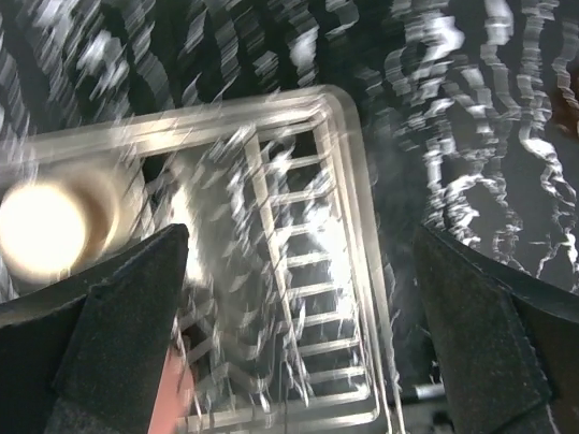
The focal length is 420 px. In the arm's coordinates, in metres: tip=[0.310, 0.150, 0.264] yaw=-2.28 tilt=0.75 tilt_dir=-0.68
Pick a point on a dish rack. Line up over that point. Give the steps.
Dish rack: pixel (284, 307)
Spot straight below the gripper: (310, 168)
Gap right in the picture ≈ -0.028 m
Gap up in the picture ≈ -0.143 m
Picture right, in the arm's axes = (cos(yaw), sin(yaw)) = (cos(-2.28), sin(-2.28)) = (-0.651, -0.759)
Picture up, in the arm's axes = (-sin(yaw), cos(yaw)) = (0.759, -0.651)
Move = gap right · picture right + gap up · picture up = -0.028 · (-0.651, -0.759) + (-0.143) · (0.759, -0.651) = (-0.090, 0.114) m
Target = tip + move = (0.310, 0.150) + (-0.090, 0.114) = (0.220, 0.264) m
Distance to move = √((-0.090)² + 0.114²) = 0.145 m
Lined up to begin with (within 0.02 m)? 0.145 ≥ 0.02, so no
